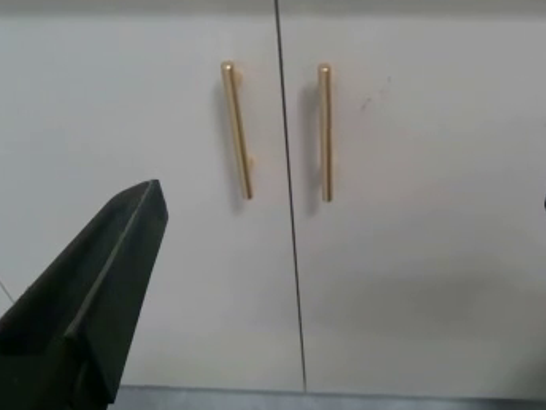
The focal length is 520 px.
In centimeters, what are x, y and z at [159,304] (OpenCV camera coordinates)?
(-13.7, 12.2, 65.2)

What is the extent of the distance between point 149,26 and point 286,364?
497 mm

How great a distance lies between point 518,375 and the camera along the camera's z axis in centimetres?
73.3

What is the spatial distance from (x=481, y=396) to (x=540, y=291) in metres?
0.27

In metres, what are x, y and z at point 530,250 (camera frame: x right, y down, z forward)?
(0.284, 0.049, 0.546)

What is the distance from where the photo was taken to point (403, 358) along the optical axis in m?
0.71

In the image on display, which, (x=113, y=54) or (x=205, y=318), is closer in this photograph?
(x=113, y=54)

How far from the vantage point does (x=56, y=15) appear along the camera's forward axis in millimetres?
406

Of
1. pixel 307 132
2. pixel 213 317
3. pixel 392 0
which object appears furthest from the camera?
pixel 213 317

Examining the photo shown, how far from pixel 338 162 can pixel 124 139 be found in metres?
0.20

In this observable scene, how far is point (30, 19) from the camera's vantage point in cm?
41.1

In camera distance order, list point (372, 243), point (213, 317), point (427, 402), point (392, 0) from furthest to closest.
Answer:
point (427, 402) → point (213, 317) → point (372, 243) → point (392, 0)

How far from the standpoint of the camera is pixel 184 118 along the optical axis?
46.0cm

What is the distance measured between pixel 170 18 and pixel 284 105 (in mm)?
112

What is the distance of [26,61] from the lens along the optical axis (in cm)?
43.7

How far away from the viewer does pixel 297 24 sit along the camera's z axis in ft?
1.29

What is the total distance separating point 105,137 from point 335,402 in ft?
2.00

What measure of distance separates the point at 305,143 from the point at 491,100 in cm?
16.3

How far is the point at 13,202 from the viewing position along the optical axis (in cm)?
55.1

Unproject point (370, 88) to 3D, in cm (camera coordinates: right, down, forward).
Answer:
(8.1, -9.6, 42.5)

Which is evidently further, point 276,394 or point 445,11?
point 276,394

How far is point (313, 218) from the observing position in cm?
53.2

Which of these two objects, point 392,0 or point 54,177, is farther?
point 54,177
